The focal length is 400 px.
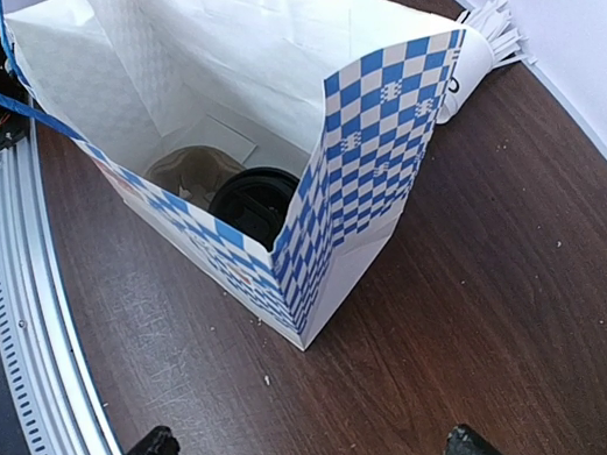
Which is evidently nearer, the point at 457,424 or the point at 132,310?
the point at 457,424

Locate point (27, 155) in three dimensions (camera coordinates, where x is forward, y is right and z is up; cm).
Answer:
(49.3, -41.9, 11.3)

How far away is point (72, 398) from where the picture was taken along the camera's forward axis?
36.4 cm

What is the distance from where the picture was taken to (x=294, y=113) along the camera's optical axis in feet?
1.03

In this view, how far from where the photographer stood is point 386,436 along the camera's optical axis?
13.27 inches

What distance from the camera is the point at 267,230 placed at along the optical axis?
0.27 metres

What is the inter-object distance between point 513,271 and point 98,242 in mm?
477

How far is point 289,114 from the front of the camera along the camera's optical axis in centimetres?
32.3

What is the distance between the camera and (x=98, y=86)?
286 mm

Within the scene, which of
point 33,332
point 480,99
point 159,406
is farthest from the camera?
point 480,99

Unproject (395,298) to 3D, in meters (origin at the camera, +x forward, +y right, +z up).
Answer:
(0.387, 0.093, -0.071)

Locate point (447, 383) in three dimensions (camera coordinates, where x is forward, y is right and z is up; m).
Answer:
(0.351, 0.143, -0.153)

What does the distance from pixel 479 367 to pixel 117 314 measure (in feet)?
1.28

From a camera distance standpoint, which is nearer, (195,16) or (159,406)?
(195,16)

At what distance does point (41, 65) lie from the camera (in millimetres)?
244

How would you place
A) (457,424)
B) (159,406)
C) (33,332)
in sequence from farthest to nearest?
(33,332), (159,406), (457,424)

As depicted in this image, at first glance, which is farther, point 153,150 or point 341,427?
point 153,150

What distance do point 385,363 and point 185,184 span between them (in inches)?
11.10

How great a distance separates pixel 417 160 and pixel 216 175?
244mm

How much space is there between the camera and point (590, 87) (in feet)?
1.43

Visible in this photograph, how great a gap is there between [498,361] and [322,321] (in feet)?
0.62

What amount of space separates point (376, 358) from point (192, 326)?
189 millimetres

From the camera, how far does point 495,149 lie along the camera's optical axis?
1.451 ft
